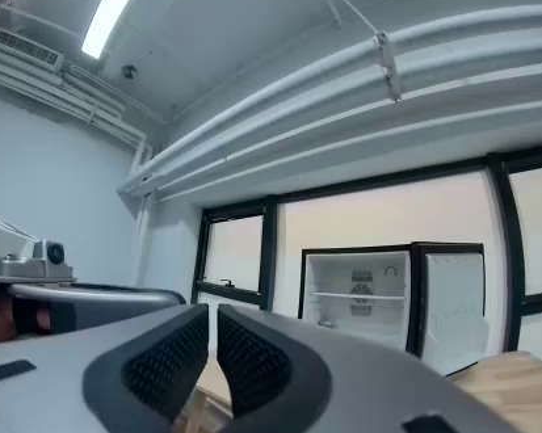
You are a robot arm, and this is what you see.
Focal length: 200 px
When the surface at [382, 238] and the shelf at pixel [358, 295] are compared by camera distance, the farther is the surface at [382, 238].
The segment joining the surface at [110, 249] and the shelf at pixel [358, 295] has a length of 2.47 metres.
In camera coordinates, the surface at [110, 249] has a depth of 1.83 metres.
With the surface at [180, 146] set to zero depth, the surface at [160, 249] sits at 0.68 metres.
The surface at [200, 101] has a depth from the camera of 2.19 metres.
